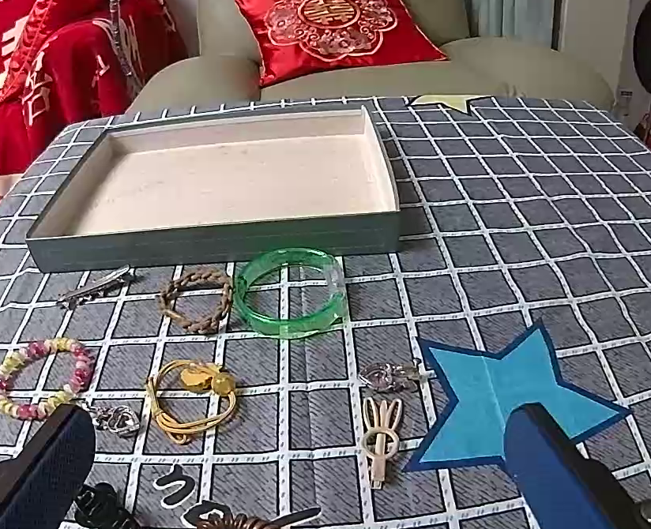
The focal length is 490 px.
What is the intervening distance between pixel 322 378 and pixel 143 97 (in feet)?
2.576

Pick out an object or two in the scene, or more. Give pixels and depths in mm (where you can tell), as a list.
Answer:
- braided brown bracelet (197, 297)
- silver hair clip (95, 287): 329 mm
- green bangle (291, 290)
- pastel bead bracelet (44, 380)
- beige hair clip (380, 437): 235 mm
- yellow cord bracelet (193, 401)

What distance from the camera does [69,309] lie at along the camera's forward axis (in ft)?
1.050

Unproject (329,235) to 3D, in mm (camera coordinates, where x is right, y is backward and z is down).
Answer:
(3, -340, -20)

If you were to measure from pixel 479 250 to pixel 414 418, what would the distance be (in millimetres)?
156

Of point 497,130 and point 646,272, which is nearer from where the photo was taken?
point 646,272

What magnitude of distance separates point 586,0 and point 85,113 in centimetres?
134.1

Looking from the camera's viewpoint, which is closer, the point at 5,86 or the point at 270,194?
the point at 270,194

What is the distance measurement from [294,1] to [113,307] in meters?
0.994

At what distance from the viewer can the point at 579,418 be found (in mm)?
237

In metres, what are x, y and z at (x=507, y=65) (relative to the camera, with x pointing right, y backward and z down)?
(0.401, -0.946, -0.433)

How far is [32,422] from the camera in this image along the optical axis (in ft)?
0.796

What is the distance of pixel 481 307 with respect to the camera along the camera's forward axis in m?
0.307

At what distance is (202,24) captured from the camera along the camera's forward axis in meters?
1.235

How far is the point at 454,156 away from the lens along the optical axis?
1.544ft

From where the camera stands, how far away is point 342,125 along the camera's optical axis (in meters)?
0.503

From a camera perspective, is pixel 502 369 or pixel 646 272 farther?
pixel 646 272

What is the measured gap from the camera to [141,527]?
0.653ft
